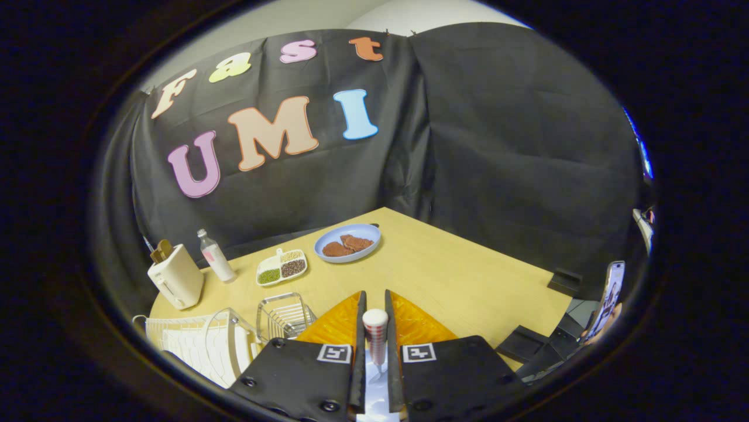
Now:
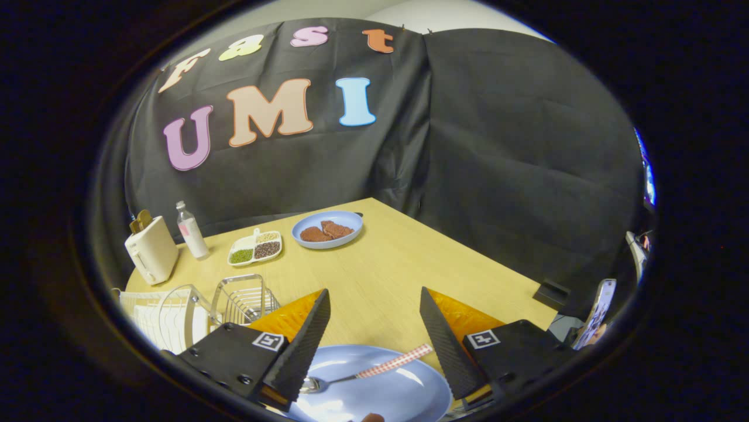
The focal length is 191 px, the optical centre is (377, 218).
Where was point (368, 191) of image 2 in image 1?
[381, 201]
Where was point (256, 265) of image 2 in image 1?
[284, 283]
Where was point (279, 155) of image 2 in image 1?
[289, 174]
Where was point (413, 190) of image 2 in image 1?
[423, 195]
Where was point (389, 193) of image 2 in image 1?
[400, 201]
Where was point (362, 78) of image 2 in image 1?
[358, 89]
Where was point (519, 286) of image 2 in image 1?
[534, 277]
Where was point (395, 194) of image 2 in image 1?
[406, 201]
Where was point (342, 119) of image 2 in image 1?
[345, 133]
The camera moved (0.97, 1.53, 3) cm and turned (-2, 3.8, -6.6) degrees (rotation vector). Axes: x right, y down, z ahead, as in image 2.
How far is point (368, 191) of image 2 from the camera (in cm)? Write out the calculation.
In image 1: (381, 201)
Lens distortion: small
Without the rotation = (381, 201) rotated by (2, -3.8, 6.6) degrees = (371, 194)
Disparity in x = 371 - 368 = 3 px, too small to triangulate
Depth by eye ≈ 98.5 cm
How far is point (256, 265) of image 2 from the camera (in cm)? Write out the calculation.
In image 1: (284, 283)
Lens distortion: too large to triangulate
Depth by eye ≈ 40.1 cm
